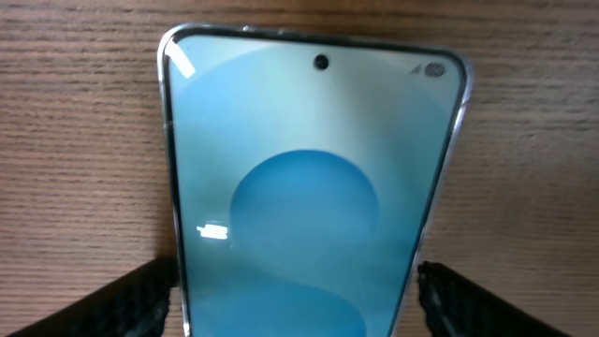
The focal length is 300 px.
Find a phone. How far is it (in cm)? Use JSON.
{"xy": [313, 118], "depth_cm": 7.5}
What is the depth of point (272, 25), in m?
0.073
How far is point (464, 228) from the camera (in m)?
0.103
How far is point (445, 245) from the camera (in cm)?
10.5
